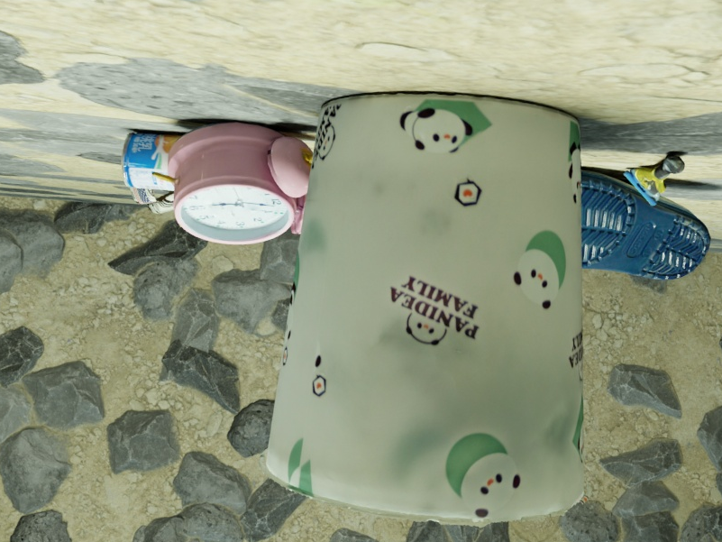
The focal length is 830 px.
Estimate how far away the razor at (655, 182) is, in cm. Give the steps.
Opposite edges: (640, 194), (684, 153)
Actual size parallel to the image plane ≈ 5.4 cm
Size in pixels = √((684 - 640)² + (194 - 153)²) = 60 px
Distance = focal length · actual size / size in pixels = 830 · 5.4 / 60 = 74.7 cm
